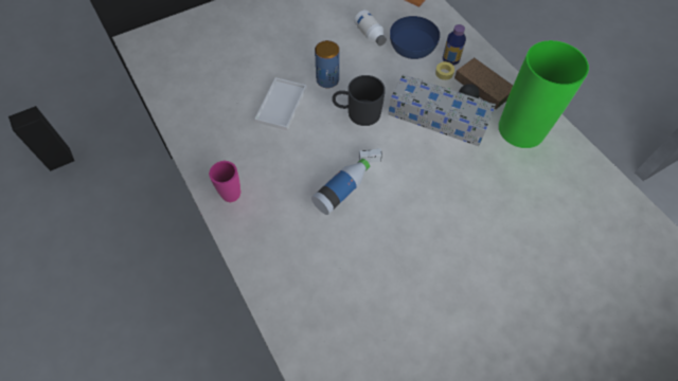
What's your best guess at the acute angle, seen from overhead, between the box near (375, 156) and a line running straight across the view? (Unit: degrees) 8°.
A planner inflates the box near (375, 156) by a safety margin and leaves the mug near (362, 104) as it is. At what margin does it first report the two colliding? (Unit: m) 0.096 metres.
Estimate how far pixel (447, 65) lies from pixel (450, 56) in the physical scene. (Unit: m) 0.025 metres.
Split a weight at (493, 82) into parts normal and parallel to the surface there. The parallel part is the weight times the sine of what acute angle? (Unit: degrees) 0°.
